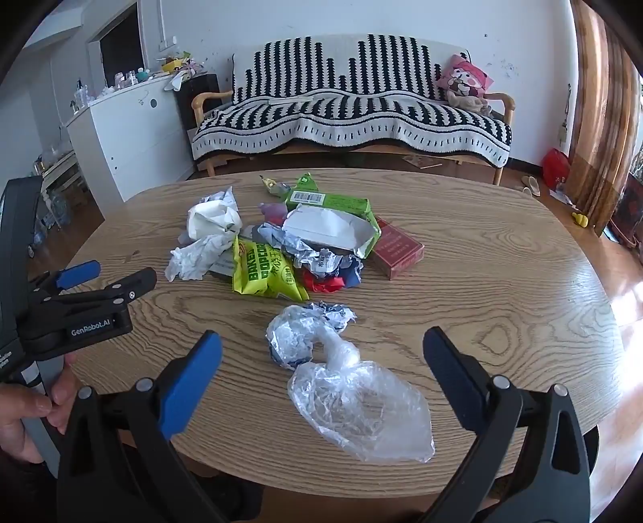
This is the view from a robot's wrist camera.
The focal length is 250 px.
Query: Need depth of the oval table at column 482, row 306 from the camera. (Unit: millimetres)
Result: The oval table at column 482, row 306 lies at roughly 245 mm from the camera.
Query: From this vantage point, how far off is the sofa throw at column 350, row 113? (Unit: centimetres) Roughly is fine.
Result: Measured from the camera, the sofa throw at column 350, row 113 is 94 cm away.
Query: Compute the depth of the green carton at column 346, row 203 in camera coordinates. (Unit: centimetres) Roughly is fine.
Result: Along the camera's viewing axis, the green carton at column 346, row 203 is 28 cm out.
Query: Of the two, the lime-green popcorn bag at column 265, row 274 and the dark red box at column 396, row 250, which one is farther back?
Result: Between the lime-green popcorn bag at column 265, row 274 and the dark red box at column 396, row 250, the greater distance from the camera belongs to the dark red box.
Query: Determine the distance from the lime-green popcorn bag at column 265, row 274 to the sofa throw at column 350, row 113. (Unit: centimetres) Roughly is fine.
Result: The straight-line distance between the lime-green popcorn bag at column 265, row 274 and the sofa throw at column 350, row 113 is 98 cm.
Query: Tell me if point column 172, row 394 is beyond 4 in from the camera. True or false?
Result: false
